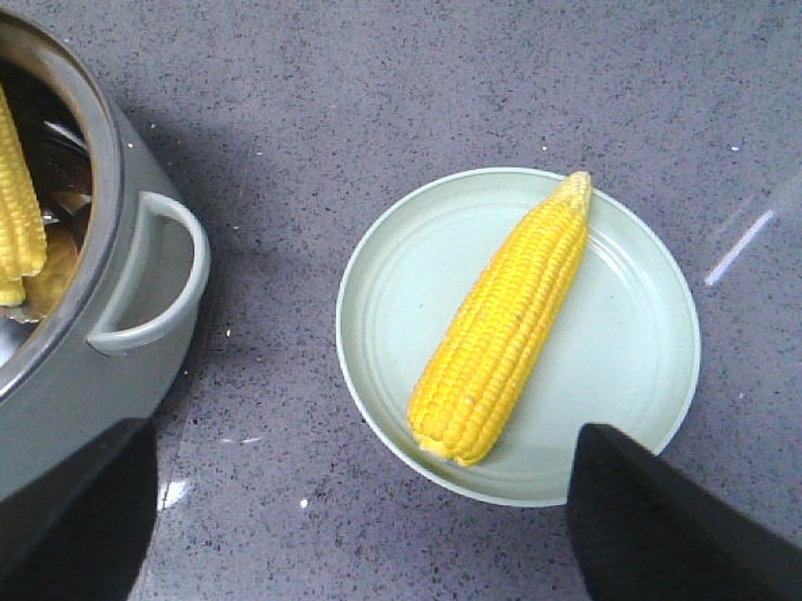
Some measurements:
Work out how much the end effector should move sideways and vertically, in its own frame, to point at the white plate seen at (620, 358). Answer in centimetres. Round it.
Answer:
right: 14 centimetres, then down: 10 centimetres
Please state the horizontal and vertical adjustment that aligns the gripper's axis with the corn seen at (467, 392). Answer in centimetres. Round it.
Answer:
right: 5 centimetres, then down: 9 centimetres
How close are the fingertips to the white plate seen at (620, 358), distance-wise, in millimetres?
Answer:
300 millimetres
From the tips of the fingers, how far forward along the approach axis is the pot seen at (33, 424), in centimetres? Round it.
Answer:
15 centimetres
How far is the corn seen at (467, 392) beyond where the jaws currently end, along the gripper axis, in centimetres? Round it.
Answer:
20 centimetres
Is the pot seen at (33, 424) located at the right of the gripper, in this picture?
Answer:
no
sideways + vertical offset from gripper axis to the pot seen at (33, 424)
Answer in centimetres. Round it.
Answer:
left: 14 centimetres, then down: 8 centimetres
